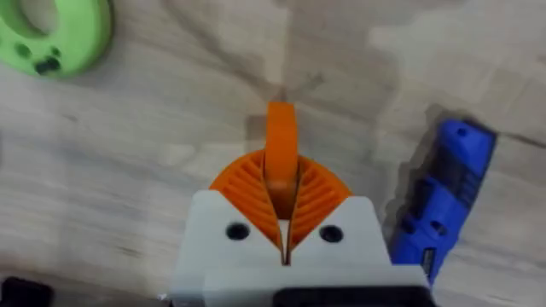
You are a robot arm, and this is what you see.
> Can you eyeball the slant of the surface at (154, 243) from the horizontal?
0 degrees.
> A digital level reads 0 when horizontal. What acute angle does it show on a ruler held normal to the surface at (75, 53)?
89 degrees.
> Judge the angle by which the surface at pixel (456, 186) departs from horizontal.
13 degrees.
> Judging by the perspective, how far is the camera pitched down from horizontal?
64 degrees.
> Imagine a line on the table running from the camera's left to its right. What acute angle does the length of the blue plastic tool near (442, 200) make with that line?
80 degrees.
